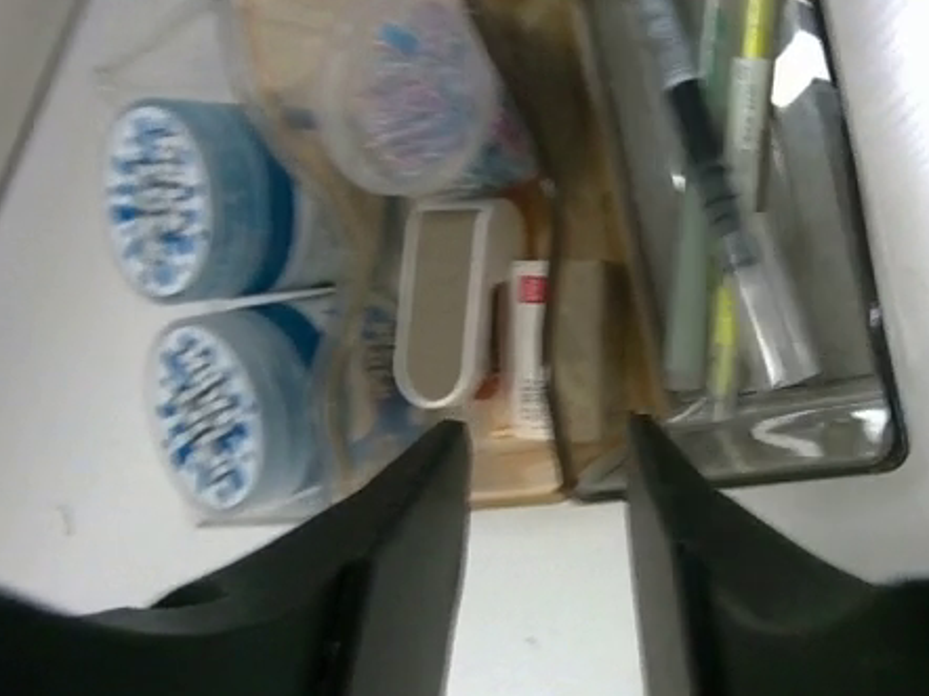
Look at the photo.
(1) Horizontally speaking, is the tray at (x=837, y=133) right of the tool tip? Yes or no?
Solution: yes
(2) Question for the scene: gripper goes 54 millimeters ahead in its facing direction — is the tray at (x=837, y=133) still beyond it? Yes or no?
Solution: yes
